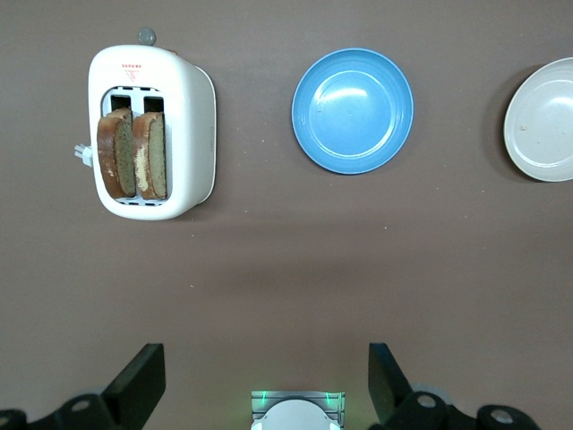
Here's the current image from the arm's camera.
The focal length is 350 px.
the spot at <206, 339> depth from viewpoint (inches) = 27.3
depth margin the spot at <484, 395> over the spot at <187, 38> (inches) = 6.3
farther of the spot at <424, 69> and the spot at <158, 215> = spot at <424, 69>
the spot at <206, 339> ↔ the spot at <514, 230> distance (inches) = 24.7
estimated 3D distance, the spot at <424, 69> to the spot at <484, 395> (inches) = 26.2
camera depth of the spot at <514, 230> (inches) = 25.2
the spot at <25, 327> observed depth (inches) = 27.0
